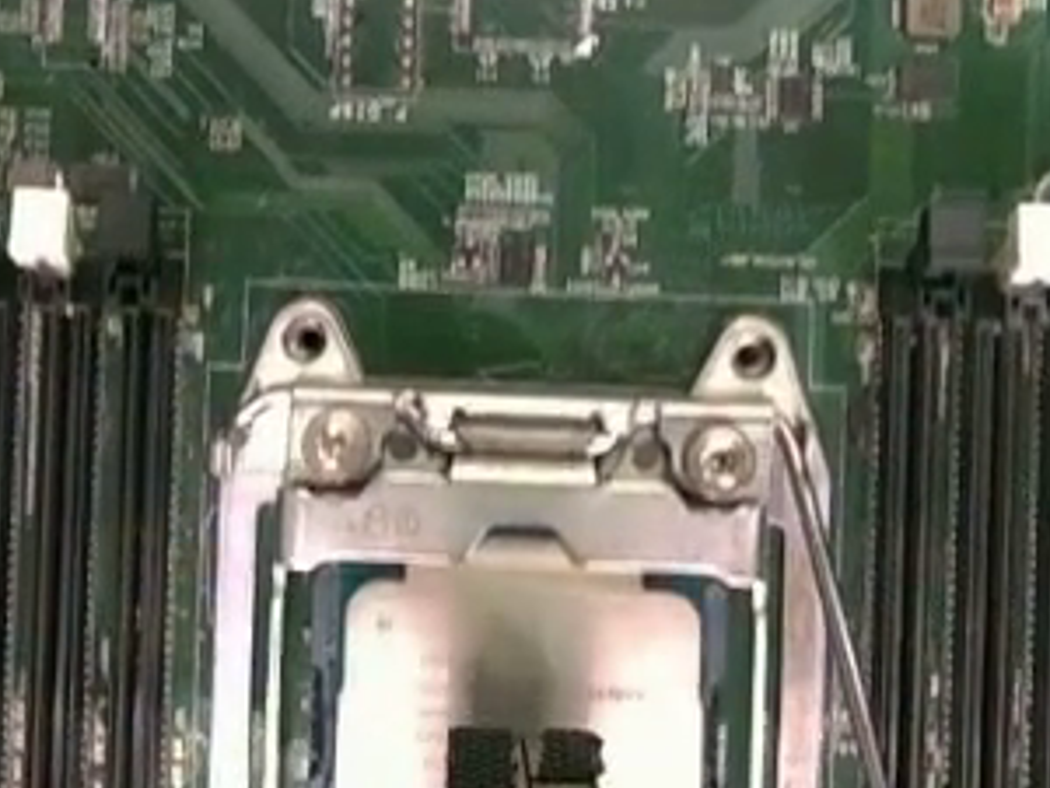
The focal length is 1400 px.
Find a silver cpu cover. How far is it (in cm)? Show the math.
Position in the image: (544, 551)
Edge pixels: (216, 601), (821, 625)
Apparent size = sqrt((821 - 216)^2 + (625 - 601)^2) = 605 px
Physical size: about 7.4 cm
Depth = focal length * physical size / apparent size = 1400 * 7.4 / 605 = 17.1 cm
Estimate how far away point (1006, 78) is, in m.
0.174
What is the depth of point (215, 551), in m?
0.172
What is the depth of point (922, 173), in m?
0.174
